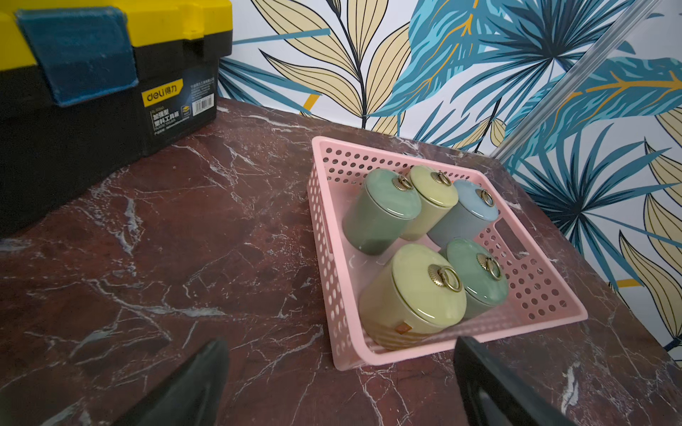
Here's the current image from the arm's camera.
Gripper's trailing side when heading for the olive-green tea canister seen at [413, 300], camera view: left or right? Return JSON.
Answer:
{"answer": "left"}
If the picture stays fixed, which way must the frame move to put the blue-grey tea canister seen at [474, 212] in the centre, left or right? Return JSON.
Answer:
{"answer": "right"}
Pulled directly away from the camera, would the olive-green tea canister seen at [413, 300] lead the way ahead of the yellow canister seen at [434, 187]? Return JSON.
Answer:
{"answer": "no"}
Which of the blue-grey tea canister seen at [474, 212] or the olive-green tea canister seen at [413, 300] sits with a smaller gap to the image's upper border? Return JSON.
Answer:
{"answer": "the blue-grey tea canister"}
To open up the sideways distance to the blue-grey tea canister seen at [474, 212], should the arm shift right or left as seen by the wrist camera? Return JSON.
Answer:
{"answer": "left"}
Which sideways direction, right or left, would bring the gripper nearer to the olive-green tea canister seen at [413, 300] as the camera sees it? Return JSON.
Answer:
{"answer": "right"}
